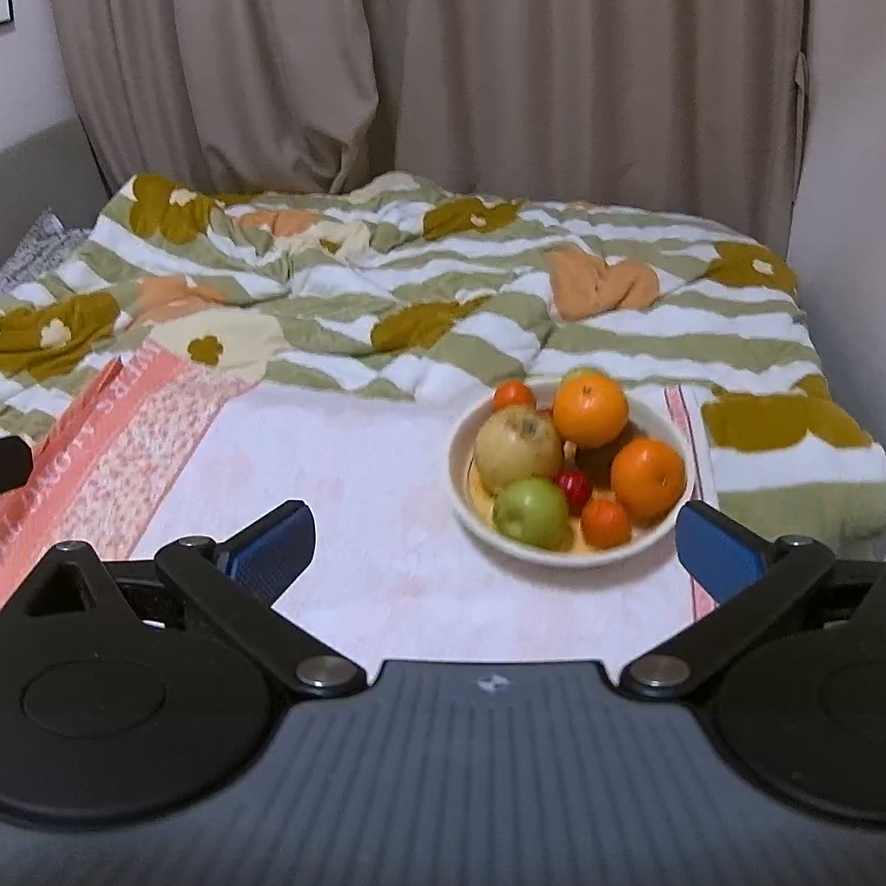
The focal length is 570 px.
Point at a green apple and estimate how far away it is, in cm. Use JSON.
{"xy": [531, 513], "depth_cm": 38.1}
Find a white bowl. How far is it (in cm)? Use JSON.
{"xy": [650, 420], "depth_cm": 48.1}
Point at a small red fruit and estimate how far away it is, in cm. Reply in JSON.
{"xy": [573, 482], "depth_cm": 42.0}
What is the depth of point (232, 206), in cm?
132.4
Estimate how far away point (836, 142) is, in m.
1.002
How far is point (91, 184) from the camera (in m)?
1.445
